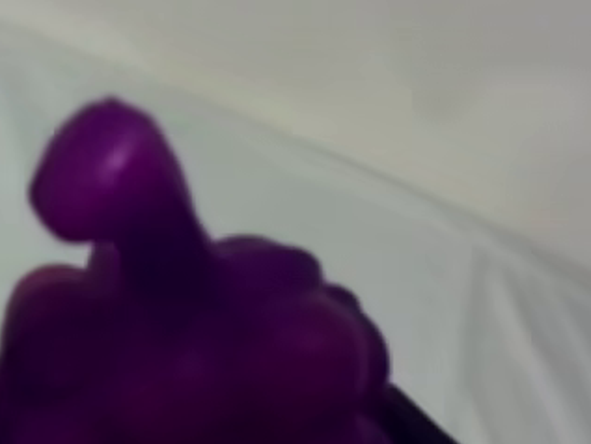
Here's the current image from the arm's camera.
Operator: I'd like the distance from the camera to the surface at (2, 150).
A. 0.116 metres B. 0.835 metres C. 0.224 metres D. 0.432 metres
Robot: D. 0.432 metres
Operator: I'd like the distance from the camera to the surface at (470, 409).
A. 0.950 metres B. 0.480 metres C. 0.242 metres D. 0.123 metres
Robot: B. 0.480 metres
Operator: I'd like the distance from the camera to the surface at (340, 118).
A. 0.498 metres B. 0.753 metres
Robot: A. 0.498 metres
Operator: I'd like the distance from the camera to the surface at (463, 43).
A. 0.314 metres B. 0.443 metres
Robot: B. 0.443 metres
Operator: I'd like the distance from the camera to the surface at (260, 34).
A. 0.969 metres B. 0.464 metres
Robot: B. 0.464 metres
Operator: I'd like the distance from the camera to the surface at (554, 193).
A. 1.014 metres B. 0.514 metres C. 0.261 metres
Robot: B. 0.514 metres
